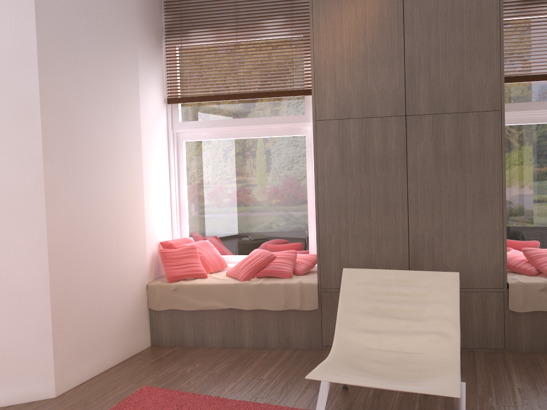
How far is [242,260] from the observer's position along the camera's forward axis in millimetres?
4119

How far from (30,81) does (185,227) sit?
80.6 inches

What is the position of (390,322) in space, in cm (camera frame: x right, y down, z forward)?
(69, 69, 278)

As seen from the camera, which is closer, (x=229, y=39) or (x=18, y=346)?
(x=18, y=346)

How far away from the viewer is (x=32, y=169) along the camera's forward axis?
2945 millimetres

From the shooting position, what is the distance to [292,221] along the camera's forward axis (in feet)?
14.6

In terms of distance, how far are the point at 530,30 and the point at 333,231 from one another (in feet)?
8.00

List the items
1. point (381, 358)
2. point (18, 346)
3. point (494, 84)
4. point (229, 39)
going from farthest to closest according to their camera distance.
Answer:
point (229, 39) → point (494, 84) → point (18, 346) → point (381, 358)

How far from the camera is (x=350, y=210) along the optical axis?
3666 mm

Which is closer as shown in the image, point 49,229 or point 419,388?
point 419,388

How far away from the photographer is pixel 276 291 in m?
3.76

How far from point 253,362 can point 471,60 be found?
2.75 metres

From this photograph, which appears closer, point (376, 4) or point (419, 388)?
point (419, 388)

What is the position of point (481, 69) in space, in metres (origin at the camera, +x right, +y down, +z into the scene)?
(1.53, -0.99, 3.48)

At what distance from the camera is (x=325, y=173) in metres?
3.68

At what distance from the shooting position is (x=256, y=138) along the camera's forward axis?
4.48m

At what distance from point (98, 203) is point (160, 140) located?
1074 mm

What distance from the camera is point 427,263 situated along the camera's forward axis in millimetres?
3600

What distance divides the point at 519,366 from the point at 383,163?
1.71 meters

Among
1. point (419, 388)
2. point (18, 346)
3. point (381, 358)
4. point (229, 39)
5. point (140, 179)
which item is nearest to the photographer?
point (419, 388)

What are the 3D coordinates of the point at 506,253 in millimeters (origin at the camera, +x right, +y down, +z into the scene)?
(1724, 358, 3511)

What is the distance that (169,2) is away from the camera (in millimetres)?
4422

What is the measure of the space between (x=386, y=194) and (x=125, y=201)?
6.62 feet
